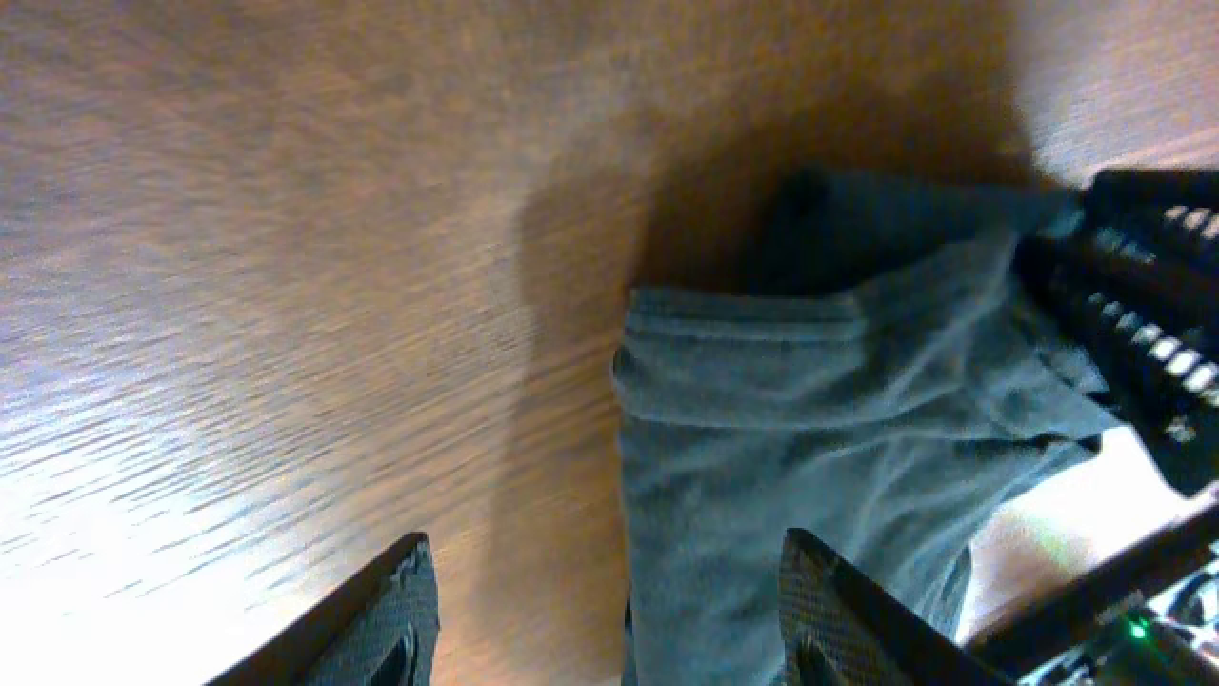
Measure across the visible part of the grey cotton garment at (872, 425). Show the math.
Physical span ≈ 15.4 cm
Edge pixels: (621, 433), (1112, 418)
Span in pixels = √((1112 − 621)² + (433 − 418)²) = 491 px
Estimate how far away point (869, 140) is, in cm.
16.4
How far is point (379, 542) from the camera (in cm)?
17.0
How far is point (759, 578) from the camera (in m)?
0.198
